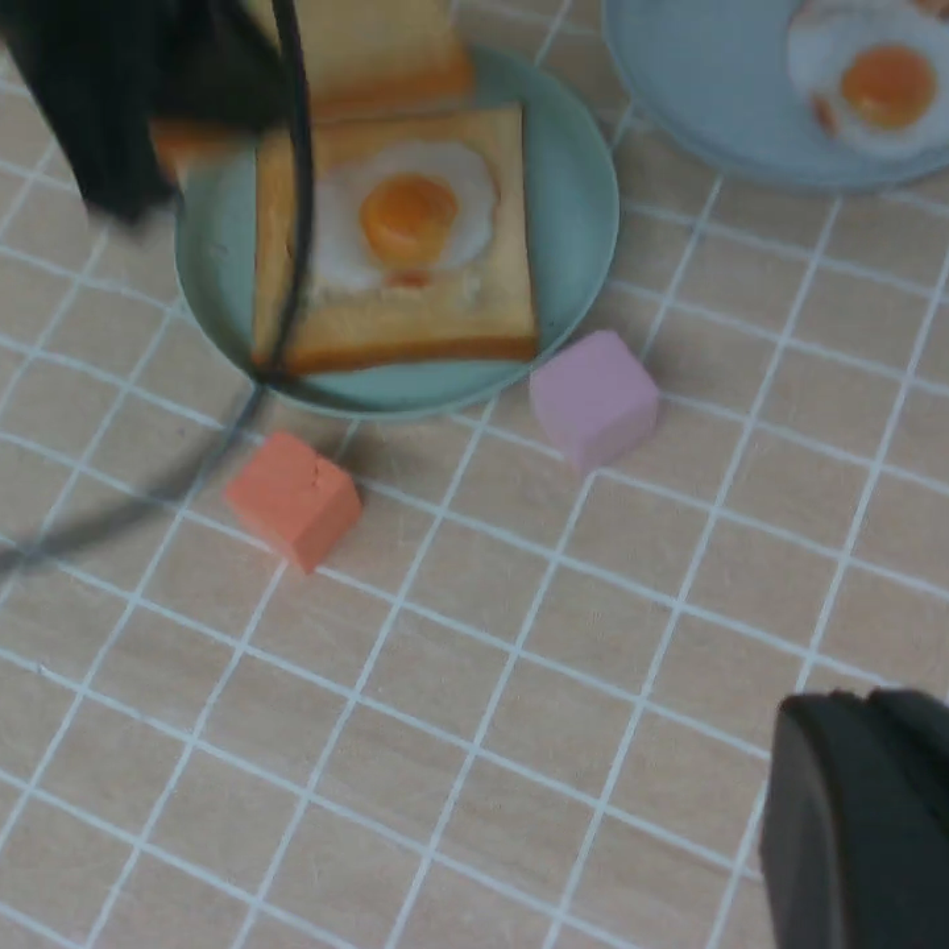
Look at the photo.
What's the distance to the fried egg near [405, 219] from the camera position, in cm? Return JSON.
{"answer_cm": 48.6}

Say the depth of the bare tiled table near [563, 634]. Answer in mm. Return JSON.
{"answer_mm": 441}

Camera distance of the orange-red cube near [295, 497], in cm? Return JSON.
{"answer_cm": 43.7}

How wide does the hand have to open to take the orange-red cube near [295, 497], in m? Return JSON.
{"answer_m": 0.046}

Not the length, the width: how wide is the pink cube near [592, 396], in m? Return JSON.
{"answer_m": 0.043}

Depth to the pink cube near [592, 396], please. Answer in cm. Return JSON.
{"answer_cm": 43.9}

